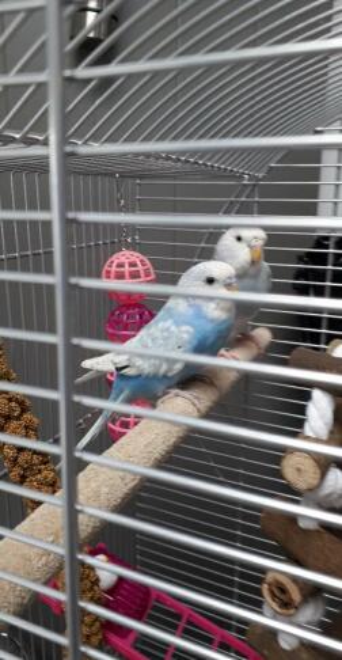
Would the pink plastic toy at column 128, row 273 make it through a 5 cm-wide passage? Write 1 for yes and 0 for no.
1
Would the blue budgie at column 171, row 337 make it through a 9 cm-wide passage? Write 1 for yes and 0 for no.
1
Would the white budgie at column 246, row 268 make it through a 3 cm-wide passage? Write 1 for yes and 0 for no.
0
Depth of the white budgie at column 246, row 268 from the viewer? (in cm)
54.9 cm
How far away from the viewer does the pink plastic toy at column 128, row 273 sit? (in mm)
476 mm
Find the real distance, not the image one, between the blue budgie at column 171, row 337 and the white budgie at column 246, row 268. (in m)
0.118 m
